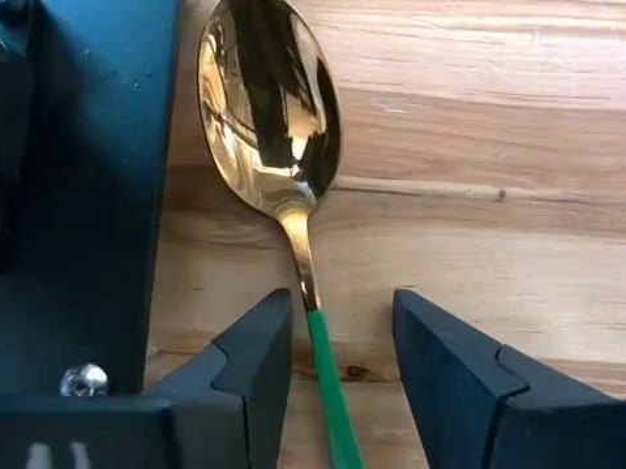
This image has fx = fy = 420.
the spot at pixel (604, 149) range from camera - 12.0 cm
the spot at pixel (548, 377)–the spot at pixel (338, 295) distance - 6.0 cm
the spot at pixel (548, 377)-the spot at pixel (397, 284) closer to camera - the spot at pixel (548, 377)
range the spot at pixel (397, 284) to the spot at pixel (539, 192) - 4.8 cm
camera range to the spot at pixel (338, 295) - 11.6 cm
camera-to-spot at pixel (539, 192) distance - 11.9 cm
